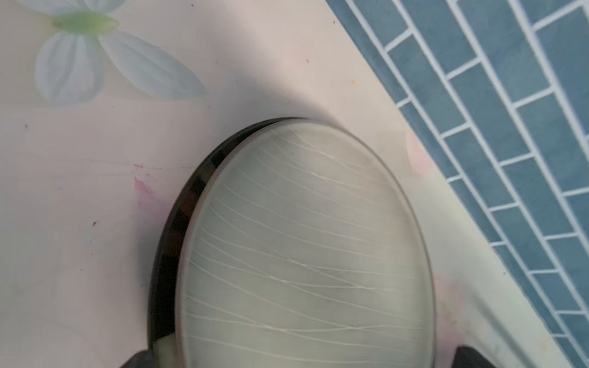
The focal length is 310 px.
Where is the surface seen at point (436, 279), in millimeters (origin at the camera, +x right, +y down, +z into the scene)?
(149, 94, 321)

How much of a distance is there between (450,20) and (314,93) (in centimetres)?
16.3

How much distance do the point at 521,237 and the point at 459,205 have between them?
118mm

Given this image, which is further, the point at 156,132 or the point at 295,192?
the point at 295,192

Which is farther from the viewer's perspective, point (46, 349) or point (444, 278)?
point (444, 278)

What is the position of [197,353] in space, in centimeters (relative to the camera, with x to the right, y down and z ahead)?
(-4.5, 7.3, 14.6)

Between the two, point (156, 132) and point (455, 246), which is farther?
point (455, 246)

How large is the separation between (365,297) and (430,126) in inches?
10.02

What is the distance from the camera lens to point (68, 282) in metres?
0.144

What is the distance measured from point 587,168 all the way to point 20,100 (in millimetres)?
486

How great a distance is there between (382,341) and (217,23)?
0.250 meters

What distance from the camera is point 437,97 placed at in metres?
0.365

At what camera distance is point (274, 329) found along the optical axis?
0.584ft

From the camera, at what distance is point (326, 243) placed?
21.5 cm

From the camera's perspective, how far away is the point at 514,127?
341 millimetres

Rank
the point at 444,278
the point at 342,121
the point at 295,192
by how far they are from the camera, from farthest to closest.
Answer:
1. the point at 444,278
2. the point at 342,121
3. the point at 295,192

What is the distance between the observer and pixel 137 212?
0.555 feet

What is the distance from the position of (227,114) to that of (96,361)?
14.9cm

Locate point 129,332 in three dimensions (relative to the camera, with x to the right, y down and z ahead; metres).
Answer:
(-0.080, 0.067, 0.152)

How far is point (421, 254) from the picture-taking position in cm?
24.9

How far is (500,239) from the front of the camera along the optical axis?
1.465ft

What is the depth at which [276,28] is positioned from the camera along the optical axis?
0.274m

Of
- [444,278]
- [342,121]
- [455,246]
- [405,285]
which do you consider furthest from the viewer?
[455,246]
